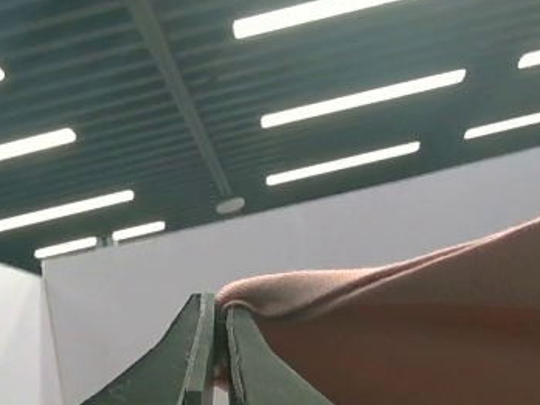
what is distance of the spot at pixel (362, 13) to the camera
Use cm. 293.1 cm.
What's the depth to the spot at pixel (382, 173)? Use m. 4.203 m.
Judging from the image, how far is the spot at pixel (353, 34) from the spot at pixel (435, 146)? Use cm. 126.0 cm.
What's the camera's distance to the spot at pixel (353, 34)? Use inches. 120.1 in.
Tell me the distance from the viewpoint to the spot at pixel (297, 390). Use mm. 87 mm.
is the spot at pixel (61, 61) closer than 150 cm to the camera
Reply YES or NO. NO.
